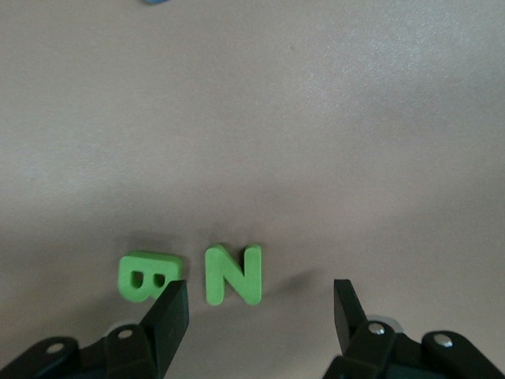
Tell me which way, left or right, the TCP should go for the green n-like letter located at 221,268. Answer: For alignment with the green n-like letter located at 221,268, the direction of travel is left.
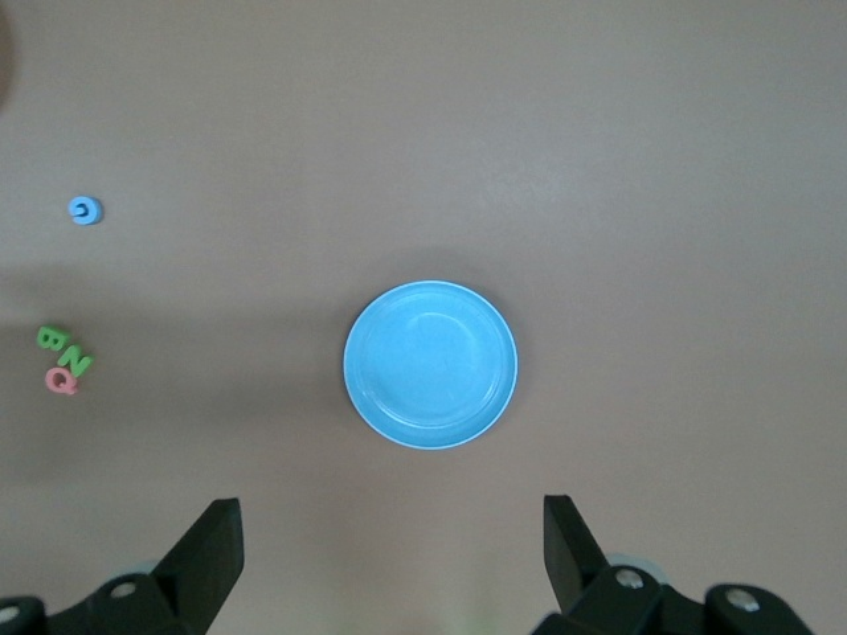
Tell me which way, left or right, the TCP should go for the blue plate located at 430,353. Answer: For alignment with the blue plate located at 430,353, the direction of travel is right.
